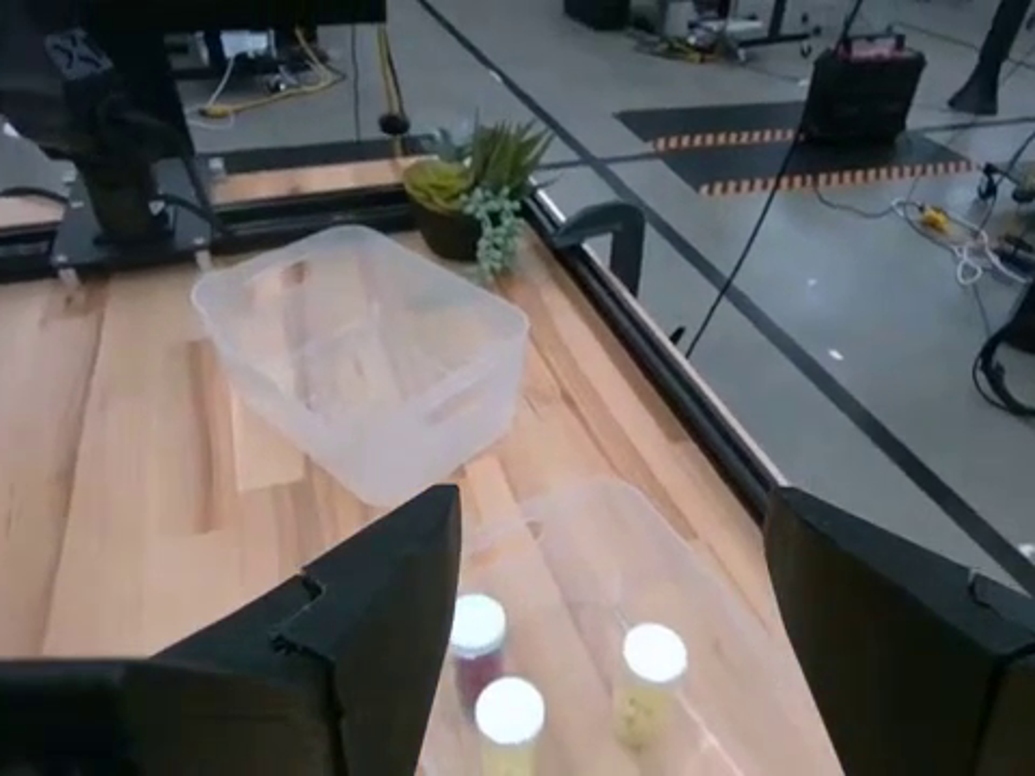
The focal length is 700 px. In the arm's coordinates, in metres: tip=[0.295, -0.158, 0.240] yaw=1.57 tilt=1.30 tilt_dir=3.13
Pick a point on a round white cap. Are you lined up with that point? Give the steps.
Round white cap: pixel (509, 708)
Where the gripper would land if lowered straight down: below the picture
Gap right in the picture ≈ -0.019 m
Gap up in the picture ≈ 0.068 m
Picture right, in the arm's axes = (cos(yaw), sin(yaw)) = (cos(1.57), sin(1.57)) = (0.001, 1.000)
Picture up, in the arm's axes = (-sin(yaw), cos(yaw)) = (-1.000, 0.001)
Move = gap right · picture right + gap up · picture up = -0.019 · (0.001, 1.000) + 0.068 · (-1.000, 0.001) = (-0.068, -0.019) m
Goal = tip + move = (0.295, -0.158) + (-0.068, -0.019) = (0.227, -0.177) m
Length of the move = √((-0.068)² + (-0.019)²) = 0.071 m
Lined up (within 0.02 m)? 0.071 ≥ 0.02, so no
